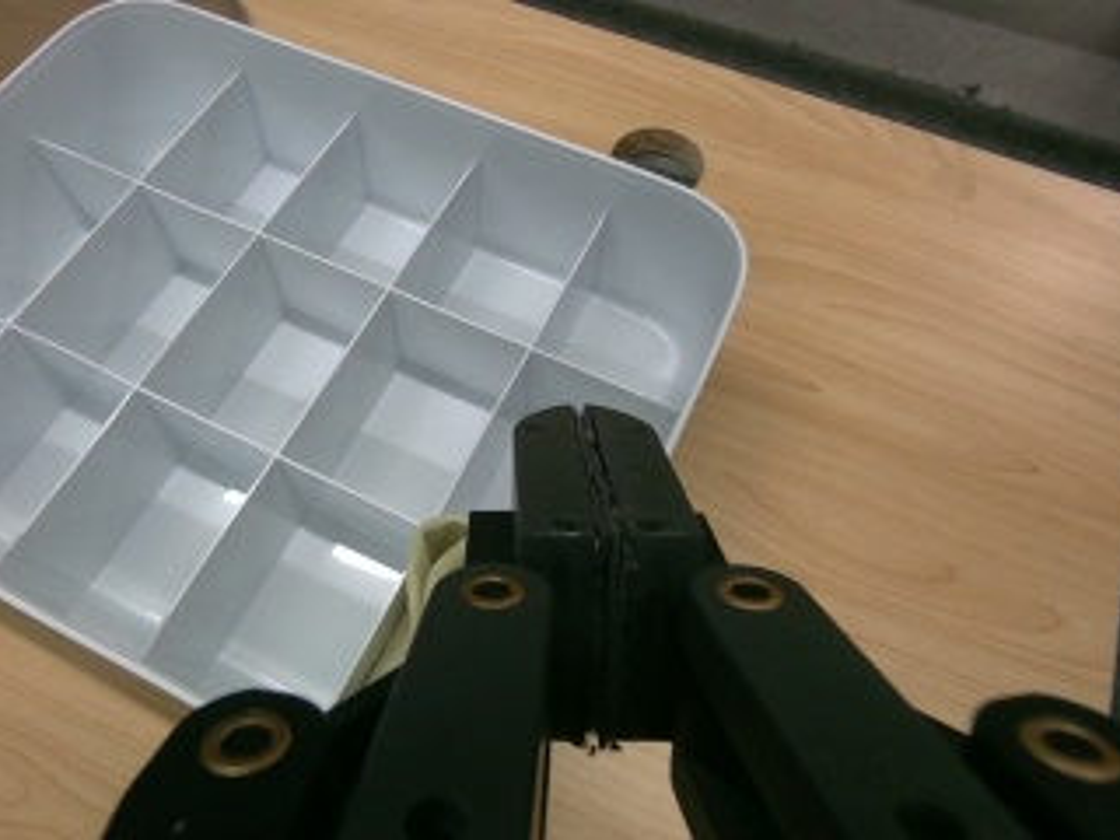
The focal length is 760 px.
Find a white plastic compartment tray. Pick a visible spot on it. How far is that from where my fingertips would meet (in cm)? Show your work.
Where the fingertips would meet: at (573, 464), depth: about 11.2 cm
White plastic compartment tray: at (176, 341), depth: about 28.7 cm
Ahead = object depth - fingertip depth = 28.7 - 11.2 = 17.5 cm
Right of the fingertips: about -13.6 cm
Down from the fingertips: about -3.6 cm
Total distance = sqrt(ahead^2 + right^2 + down^2) = sqrt(17.5^2 + (-13.6)^2 + (-3.6)^2) = 22.5 cm
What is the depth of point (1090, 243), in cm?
38.3
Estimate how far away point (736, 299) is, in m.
0.269
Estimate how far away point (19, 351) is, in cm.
29.4
